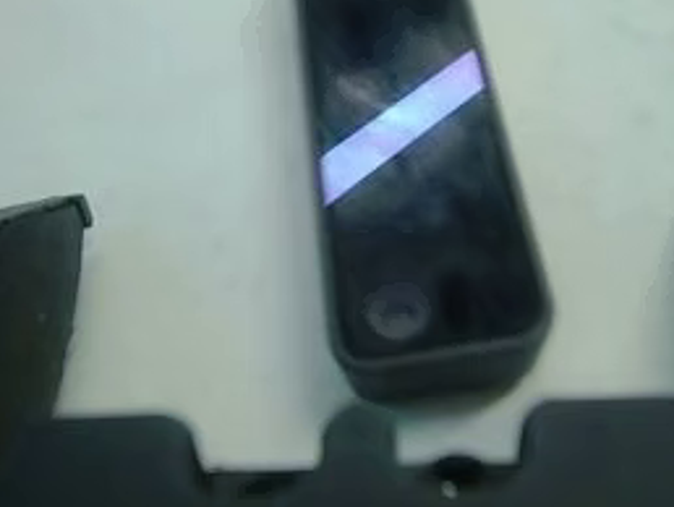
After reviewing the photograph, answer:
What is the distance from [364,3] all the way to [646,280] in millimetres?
61

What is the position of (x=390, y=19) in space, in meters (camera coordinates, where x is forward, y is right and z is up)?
(0.120, 0.008, 0.037)

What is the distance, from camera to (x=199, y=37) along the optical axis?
0.470ft

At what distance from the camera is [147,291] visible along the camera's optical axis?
11.9 centimetres

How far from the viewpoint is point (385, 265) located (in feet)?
0.331

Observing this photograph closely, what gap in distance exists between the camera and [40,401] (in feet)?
0.340

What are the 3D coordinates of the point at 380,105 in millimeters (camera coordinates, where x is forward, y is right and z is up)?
(112, 6, 22)

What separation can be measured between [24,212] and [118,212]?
24 millimetres

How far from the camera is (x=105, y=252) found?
0.123 meters

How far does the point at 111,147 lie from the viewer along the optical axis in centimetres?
13.3

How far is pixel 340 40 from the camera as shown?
0.389 ft

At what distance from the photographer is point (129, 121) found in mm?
136

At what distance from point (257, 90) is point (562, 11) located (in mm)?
56

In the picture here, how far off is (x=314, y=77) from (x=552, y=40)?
4.6cm

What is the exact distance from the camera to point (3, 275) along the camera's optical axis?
97 mm

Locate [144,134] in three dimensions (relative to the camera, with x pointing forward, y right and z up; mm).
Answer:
(134, -33, 20)
